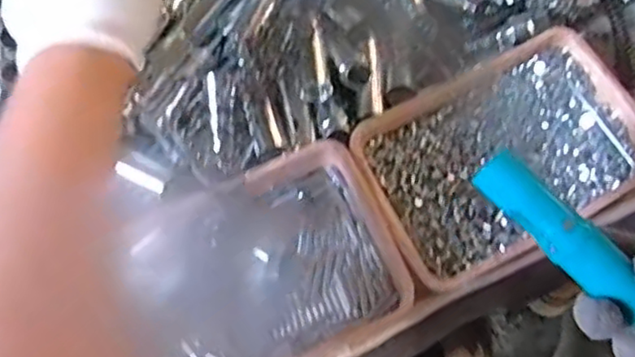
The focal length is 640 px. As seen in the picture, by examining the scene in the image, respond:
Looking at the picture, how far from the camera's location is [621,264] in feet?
1.106

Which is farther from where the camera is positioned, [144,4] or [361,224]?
[361,224]

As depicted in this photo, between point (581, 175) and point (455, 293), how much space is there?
0.133 meters

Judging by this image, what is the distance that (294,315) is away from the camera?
0.463 metres

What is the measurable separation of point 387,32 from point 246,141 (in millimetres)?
144

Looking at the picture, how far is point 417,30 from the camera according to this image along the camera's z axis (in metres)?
0.519

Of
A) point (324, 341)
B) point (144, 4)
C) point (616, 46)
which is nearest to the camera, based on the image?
point (144, 4)

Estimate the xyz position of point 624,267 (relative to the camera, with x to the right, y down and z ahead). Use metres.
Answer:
(0.168, 0.050, 0.336)

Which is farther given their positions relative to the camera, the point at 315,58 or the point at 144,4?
the point at 315,58

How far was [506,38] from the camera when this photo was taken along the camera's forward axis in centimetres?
49.5

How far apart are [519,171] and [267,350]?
0.700 ft

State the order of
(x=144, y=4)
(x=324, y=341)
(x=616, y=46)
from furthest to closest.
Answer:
1. (x=616, y=46)
2. (x=324, y=341)
3. (x=144, y=4)

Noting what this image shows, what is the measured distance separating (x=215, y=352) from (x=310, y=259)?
0.290ft

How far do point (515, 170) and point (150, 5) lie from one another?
8.54 inches

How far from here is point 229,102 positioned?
494mm

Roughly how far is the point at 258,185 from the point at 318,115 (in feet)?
0.221

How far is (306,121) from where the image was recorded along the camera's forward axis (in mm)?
485

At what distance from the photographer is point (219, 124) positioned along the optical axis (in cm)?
49.4

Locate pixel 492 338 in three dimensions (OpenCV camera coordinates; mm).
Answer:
(274, 250, 992)

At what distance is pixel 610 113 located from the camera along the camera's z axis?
1.525 ft

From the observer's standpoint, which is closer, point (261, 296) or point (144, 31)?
point (144, 31)

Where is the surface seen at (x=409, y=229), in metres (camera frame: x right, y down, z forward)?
(0.067, 0.037, 0.460)

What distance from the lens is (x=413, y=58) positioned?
20.41 inches
